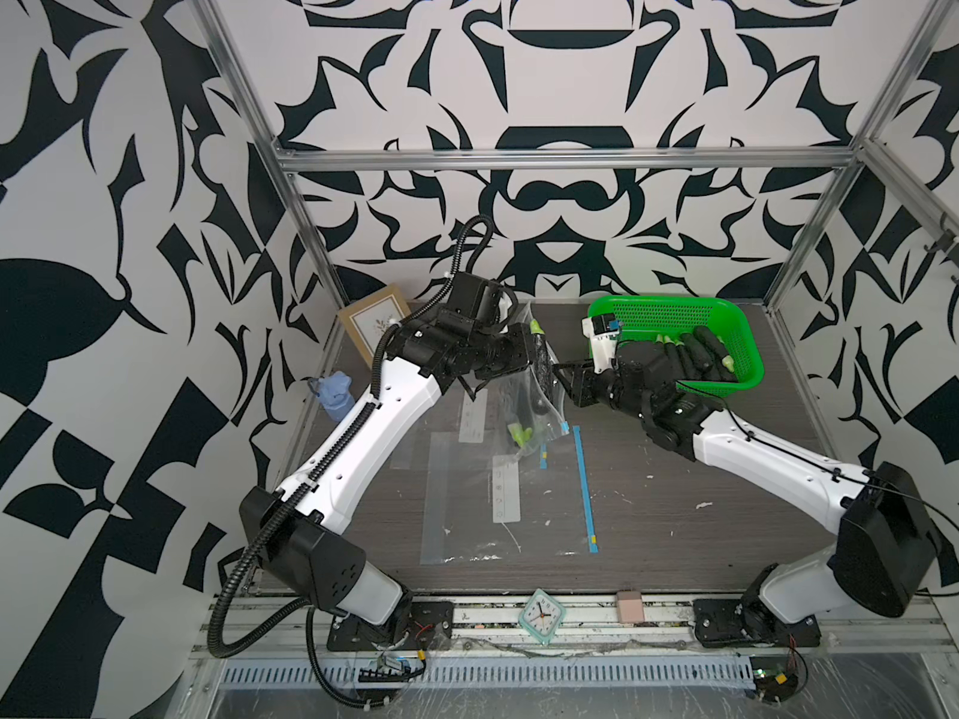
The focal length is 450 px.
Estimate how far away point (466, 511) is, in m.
0.878
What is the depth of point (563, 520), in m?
0.872
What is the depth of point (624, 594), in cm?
77.5
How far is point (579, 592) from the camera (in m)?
0.810
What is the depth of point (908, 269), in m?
0.827
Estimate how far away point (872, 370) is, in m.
0.913
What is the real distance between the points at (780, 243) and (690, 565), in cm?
79.6
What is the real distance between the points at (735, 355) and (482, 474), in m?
0.637
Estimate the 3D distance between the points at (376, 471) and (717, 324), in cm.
87.2
